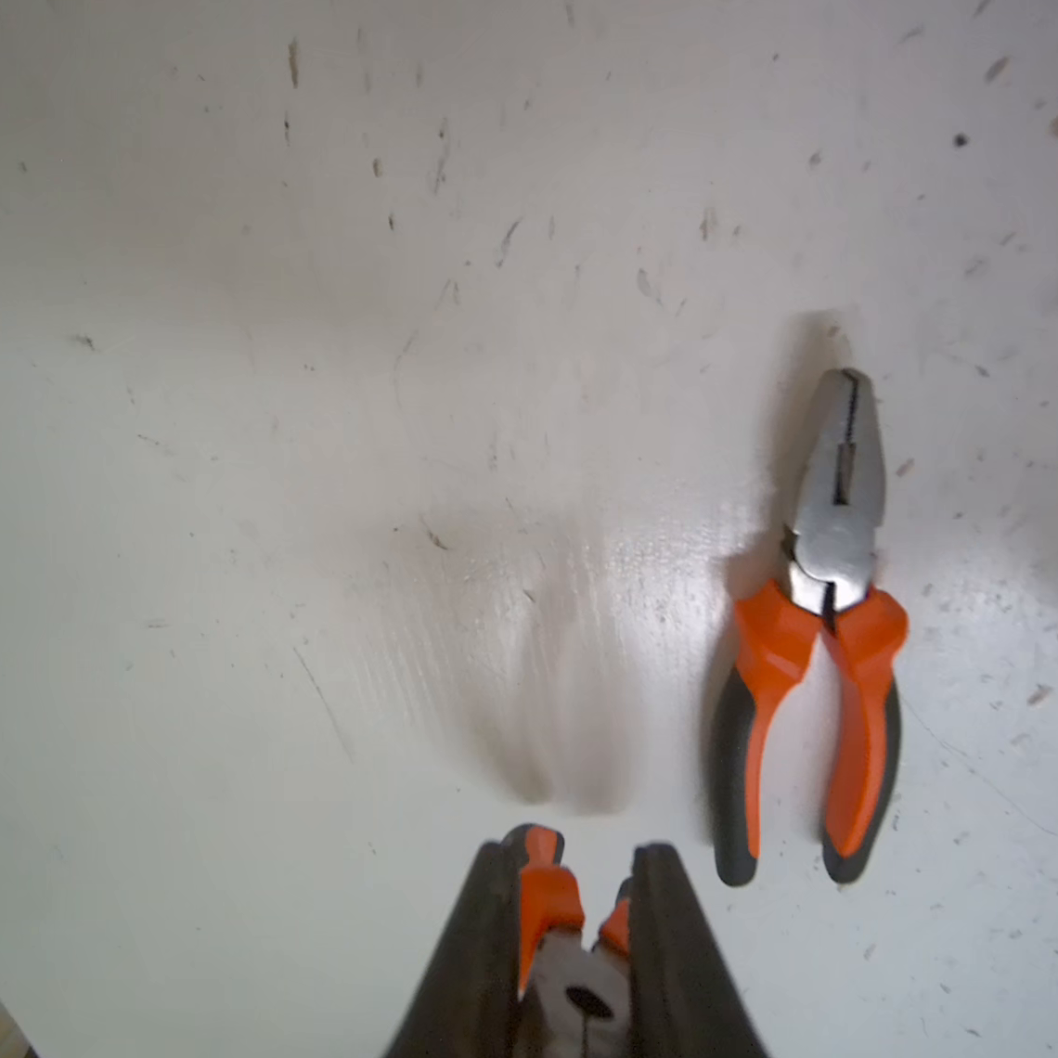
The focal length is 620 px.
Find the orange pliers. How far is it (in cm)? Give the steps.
Location: (825, 601)
Edge pixels: (735, 618), (902, 644)
Size in the image = √((902 − 735)² + (644 − 618)²) = 169 px
Actual size ≈ 4.4 cm
Distance from the camera = focal length × actual size ÷ size in the image = 620 × 4.4 ÷ 169 = 16.1 cm
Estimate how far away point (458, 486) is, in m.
0.17
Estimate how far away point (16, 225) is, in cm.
14.5
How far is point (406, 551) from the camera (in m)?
0.18
